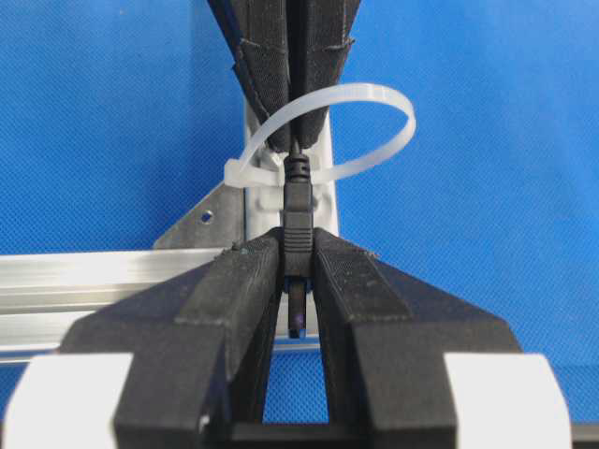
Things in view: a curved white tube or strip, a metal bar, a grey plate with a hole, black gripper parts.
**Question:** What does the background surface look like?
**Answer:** It is a plain blue surface with a fine texture.

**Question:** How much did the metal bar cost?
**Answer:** The photo can't show what the metal bar cost, so I can't tell.

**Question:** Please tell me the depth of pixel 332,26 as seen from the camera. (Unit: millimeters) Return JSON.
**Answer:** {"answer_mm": 143}

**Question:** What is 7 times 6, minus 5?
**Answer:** It is 37

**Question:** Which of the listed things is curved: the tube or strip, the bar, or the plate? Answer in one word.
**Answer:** Tube

